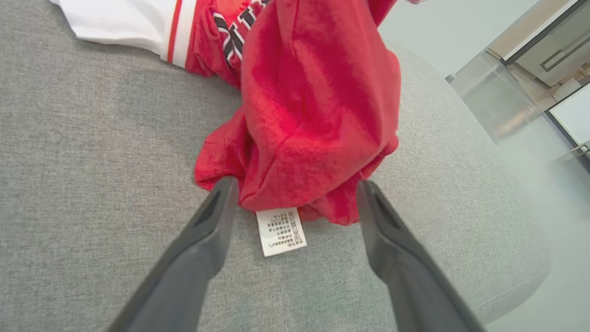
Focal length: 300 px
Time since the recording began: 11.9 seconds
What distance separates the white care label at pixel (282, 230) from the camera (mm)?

174

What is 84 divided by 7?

12

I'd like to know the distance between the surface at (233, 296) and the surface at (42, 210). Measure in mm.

99

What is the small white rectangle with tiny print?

Label

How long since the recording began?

11.9 seconds

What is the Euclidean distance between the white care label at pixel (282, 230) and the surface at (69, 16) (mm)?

179

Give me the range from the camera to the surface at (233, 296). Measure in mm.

155

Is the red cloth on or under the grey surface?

On

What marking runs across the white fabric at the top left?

A red stripe

